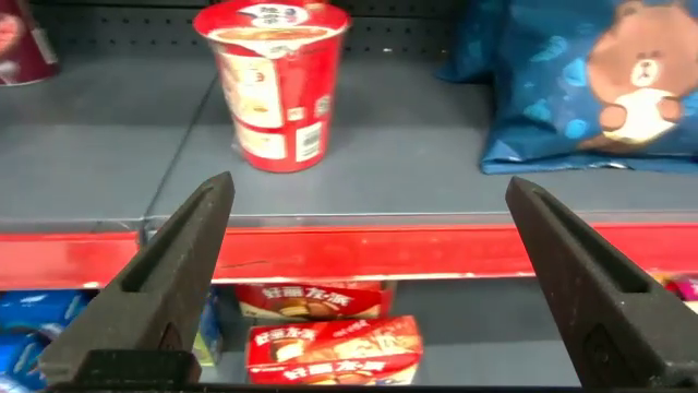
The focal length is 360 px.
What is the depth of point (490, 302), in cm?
64.3
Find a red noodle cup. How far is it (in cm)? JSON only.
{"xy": [275, 39], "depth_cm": 20.6}
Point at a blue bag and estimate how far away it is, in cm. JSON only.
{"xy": [597, 71], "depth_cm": 25.4}
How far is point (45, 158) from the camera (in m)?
0.290
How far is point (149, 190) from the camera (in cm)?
26.4
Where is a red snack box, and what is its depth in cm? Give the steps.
Pixel: (362, 350)
Edge pixels: (246, 356), (423, 349)
Apparent span = √((423 − 246)² + (356 − 349)²) = 177 px
Actual span ≈ 23.3 cm
Distance from the camera = focal length × actual span / apparent span = 360 × 23.3 / 177 = 47.4 cm
